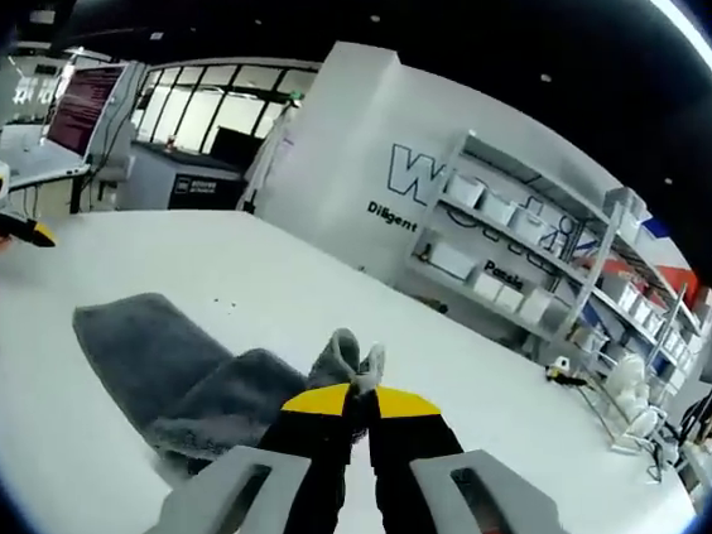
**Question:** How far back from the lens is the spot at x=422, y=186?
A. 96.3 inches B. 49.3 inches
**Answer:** A.

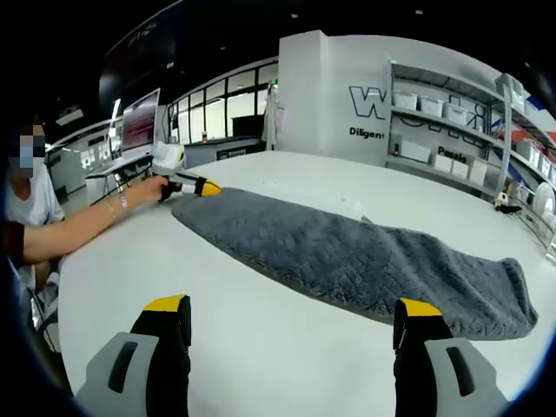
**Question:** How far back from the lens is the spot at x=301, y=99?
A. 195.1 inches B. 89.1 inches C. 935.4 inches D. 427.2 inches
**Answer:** B.

